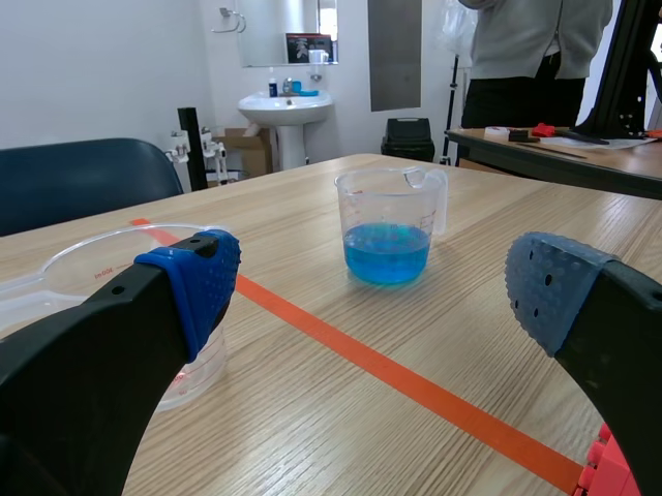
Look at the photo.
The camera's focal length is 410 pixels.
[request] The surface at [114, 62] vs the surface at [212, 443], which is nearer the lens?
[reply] The surface at [212, 443].
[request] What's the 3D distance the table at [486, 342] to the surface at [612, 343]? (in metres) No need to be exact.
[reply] 0.21 m.
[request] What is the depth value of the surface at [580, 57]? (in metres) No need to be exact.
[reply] 1.11 m.
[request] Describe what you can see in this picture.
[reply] Two black gripper fingers with blue textured tips reach over a light wooden table with an orange stripe across it. On the table are a clear measuring cup holding blue liquid and another clear container, partly hidden by the left finger. Behind them are a dark chair, a white sink below a mirror, and a person in a grey top standing near another table.
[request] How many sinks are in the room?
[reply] One sink.
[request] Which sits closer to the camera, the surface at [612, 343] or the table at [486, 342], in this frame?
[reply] The surface at [612, 343].
